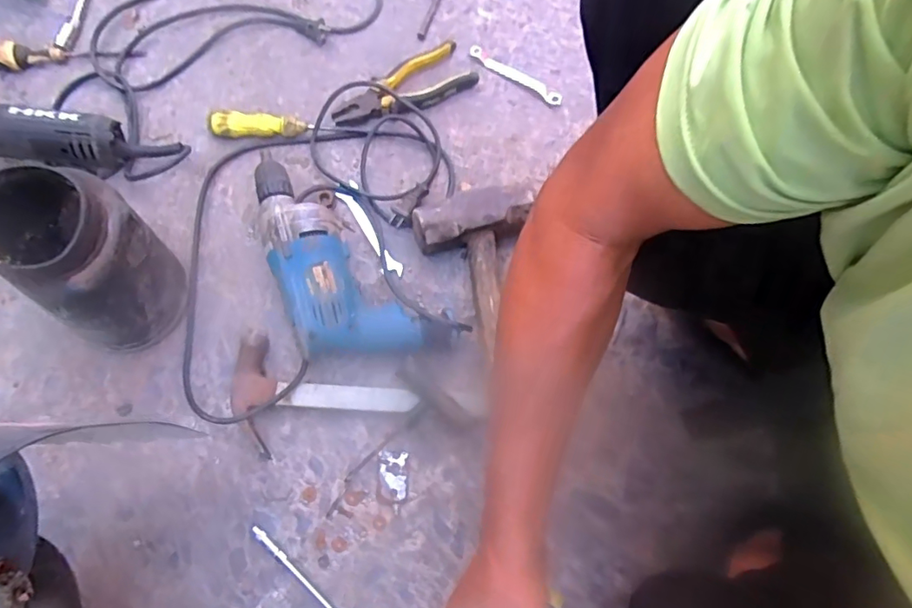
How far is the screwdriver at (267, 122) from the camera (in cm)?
64.0
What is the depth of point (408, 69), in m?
0.651
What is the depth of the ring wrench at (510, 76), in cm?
68.6
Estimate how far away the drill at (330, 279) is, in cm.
58.4
